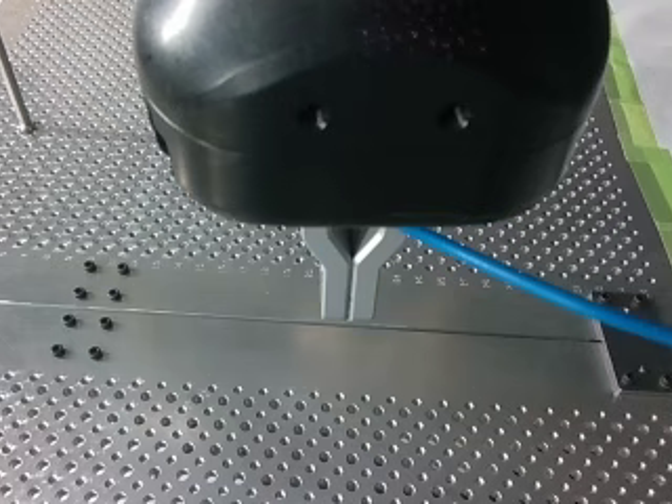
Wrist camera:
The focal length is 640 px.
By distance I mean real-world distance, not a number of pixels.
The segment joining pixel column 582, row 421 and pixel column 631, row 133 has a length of 39.1 cm.
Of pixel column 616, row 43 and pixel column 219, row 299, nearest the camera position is pixel column 219, row 299.
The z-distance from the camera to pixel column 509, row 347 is 53.8 cm.
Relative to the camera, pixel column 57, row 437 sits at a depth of 45.6 cm.
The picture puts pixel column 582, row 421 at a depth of 49.6 cm.
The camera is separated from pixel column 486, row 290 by 57.8 cm.
